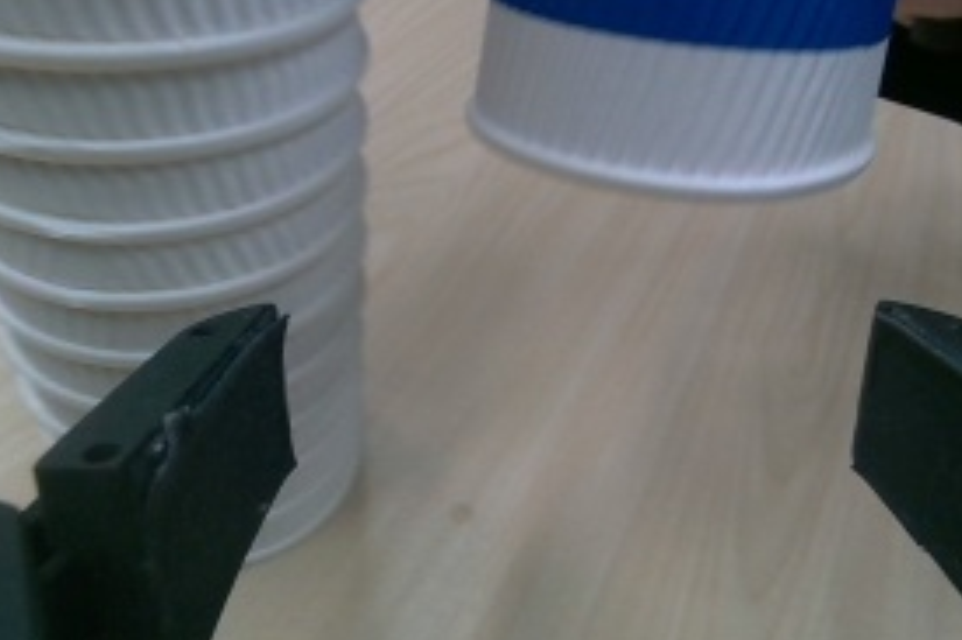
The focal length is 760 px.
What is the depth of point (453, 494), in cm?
21.8
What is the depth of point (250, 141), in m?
0.119
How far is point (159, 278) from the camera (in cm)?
12.8
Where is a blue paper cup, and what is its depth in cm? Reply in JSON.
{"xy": [687, 26], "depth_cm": 10.7}
